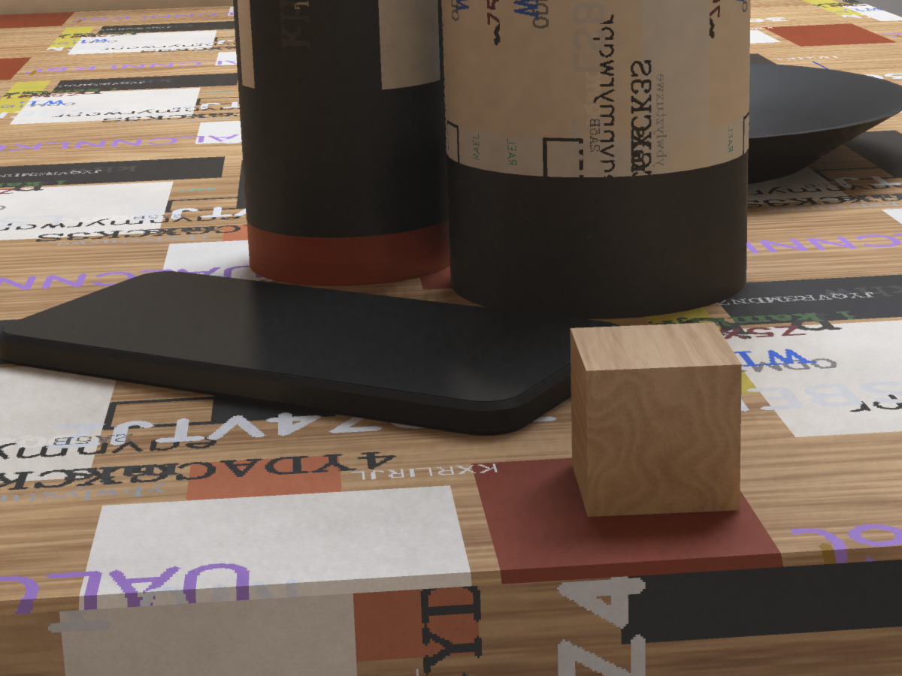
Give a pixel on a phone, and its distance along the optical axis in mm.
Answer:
(310, 349), 478 mm

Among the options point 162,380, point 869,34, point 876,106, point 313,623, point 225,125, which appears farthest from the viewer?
point 869,34

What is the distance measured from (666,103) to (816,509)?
16.2 centimetres

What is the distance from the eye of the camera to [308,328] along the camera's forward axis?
0.496 m

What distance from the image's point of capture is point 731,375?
0.378 meters

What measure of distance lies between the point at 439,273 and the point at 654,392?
211 mm

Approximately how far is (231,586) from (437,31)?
25.4cm

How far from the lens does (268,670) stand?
0.360 meters

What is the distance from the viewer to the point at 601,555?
0.366m

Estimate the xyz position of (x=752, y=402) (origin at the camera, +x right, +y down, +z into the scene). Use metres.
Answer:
(0.072, 0.015, 0.453)

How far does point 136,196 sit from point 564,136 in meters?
0.243

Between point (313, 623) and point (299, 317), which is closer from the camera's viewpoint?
point (313, 623)

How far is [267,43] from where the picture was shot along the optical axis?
55.7 centimetres

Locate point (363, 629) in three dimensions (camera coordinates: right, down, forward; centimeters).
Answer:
(-1.7, 5.5, 36.0)

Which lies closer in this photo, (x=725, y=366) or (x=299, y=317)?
(x=725, y=366)

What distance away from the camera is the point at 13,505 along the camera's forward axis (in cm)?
40.1

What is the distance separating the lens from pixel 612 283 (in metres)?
0.524

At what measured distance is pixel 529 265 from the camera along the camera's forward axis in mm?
528
